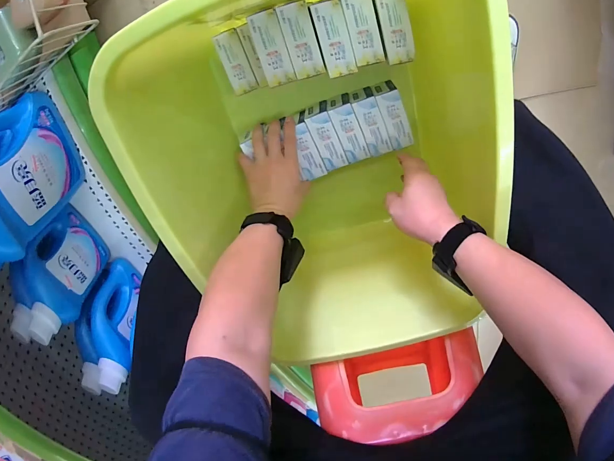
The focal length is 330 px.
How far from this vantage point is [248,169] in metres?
0.477

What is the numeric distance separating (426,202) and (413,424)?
0.333 meters

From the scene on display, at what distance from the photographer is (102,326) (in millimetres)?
453

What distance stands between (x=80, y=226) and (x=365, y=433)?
56.8 centimetres

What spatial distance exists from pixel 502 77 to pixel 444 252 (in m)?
0.189

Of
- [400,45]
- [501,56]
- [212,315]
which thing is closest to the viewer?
[501,56]

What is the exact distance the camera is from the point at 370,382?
136.7cm

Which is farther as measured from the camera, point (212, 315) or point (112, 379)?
point (112, 379)

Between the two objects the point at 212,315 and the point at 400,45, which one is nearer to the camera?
the point at 212,315

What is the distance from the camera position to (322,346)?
1.604 feet

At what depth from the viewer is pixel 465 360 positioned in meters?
0.458

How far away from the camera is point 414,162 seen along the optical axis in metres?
0.396

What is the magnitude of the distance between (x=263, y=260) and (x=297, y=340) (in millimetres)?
206

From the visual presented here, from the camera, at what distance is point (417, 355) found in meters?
0.710

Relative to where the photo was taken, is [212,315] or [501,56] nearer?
[501,56]

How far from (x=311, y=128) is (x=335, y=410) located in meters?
0.432

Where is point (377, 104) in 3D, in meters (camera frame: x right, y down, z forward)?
(0.099, -0.184, 0.445)

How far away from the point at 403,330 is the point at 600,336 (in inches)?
12.24

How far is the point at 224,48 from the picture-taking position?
15.66 inches

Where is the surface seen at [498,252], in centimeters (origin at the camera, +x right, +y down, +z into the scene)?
(18.3, 2.3, 27.6)

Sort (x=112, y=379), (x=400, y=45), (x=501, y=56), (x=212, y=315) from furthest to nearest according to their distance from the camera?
(x=112, y=379) > (x=400, y=45) > (x=212, y=315) > (x=501, y=56)

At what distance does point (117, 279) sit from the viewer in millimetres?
501

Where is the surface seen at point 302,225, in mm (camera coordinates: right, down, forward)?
(-9, -11, 678)
